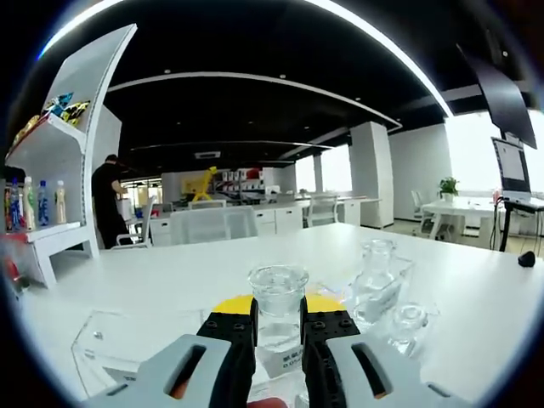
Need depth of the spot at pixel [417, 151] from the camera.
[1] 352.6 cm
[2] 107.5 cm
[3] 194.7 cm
[1]

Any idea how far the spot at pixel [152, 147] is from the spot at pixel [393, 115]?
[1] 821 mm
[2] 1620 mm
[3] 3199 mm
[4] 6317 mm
[4]

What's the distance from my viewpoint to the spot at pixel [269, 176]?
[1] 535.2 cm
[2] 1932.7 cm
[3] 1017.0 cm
[1]

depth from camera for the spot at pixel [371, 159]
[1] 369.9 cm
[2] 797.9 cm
[1]

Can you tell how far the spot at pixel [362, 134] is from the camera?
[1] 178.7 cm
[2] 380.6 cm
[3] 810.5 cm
[2]

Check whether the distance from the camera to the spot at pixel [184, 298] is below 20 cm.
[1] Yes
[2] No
[2]

